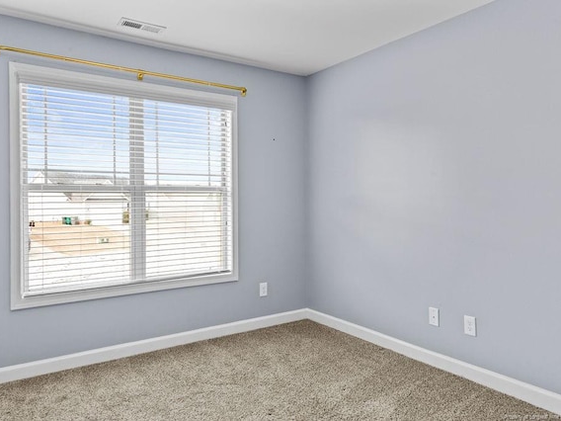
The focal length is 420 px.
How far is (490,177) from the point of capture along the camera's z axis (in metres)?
2.55

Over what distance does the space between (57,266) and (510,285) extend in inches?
116

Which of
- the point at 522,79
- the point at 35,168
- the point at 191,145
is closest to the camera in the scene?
the point at 522,79

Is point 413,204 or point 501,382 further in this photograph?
point 413,204

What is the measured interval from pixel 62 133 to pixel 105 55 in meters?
0.65

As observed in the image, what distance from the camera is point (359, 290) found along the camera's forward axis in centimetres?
356

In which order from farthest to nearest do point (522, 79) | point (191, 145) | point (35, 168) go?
point (191, 145), point (35, 168), point (522, 79)

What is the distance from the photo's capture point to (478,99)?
261 cm

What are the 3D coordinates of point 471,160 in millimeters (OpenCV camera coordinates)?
(1219, -318, 2654)

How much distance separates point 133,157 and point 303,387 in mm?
2065

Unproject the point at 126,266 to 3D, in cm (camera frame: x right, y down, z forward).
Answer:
(-118, 43, 328)

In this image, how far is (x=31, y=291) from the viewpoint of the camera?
114 inches

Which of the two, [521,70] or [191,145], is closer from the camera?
[521,70]

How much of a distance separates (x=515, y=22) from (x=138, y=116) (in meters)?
2.63

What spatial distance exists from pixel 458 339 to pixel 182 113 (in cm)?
268

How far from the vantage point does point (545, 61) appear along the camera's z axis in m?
2.27

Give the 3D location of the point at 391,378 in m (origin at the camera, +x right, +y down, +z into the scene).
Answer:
(0.72, 1.09, 2.73)

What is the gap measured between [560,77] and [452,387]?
1881mm

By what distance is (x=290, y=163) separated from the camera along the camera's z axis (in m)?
4.05

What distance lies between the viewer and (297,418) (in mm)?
2250

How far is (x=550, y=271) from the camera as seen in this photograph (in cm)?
226

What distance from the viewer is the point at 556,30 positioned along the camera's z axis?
2.23 m

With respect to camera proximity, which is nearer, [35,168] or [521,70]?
[521,70]
